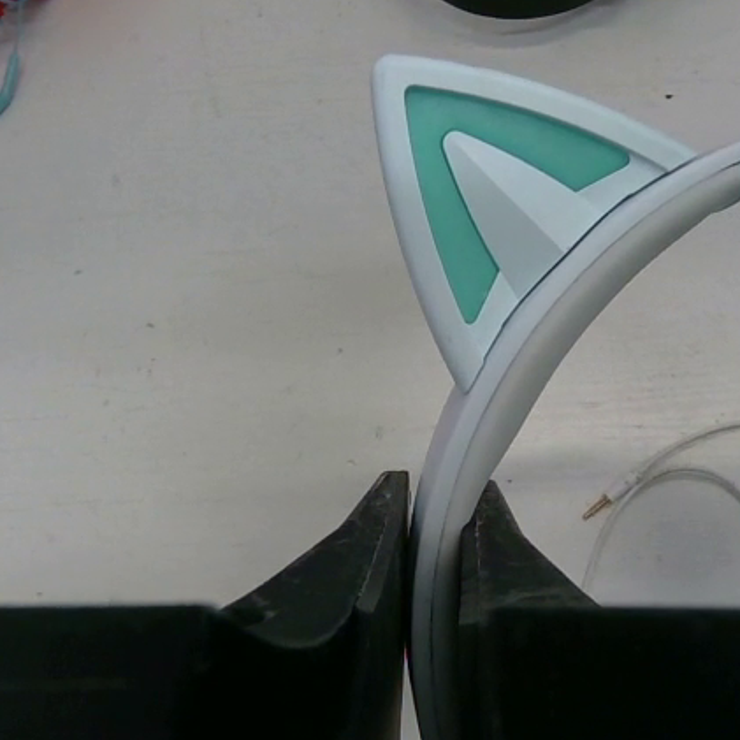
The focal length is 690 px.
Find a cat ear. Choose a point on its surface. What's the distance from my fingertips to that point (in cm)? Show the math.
Where the fingertips would meet: at (443, 494), depth ≈ 14.9 cm
Cat ear: at (507, 167), depth ≈ 10.7 cm
Forward = object depth - fingertip depth = 10.7 - 14.9 = -4.2 cm
Right of the fingertips ≈ 1.1 cm
Down from the fingertips ≈ -5.5 cm
Total distance = √(forward² + right² + down²) = √((-4.2)² + 1.1² + (-5.5)²) = 7.0 cm
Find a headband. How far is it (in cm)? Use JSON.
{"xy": [535, 199], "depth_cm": 10.8}
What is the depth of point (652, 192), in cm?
10.8
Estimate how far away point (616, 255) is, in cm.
10.8
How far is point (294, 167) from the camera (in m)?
0.356
